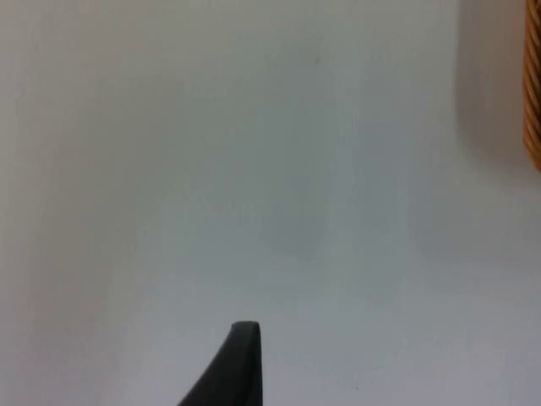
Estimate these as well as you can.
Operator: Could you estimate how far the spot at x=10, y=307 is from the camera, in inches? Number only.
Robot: 14
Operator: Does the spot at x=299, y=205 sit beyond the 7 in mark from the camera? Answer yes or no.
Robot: Yes.
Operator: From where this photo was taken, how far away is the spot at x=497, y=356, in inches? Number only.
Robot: 13
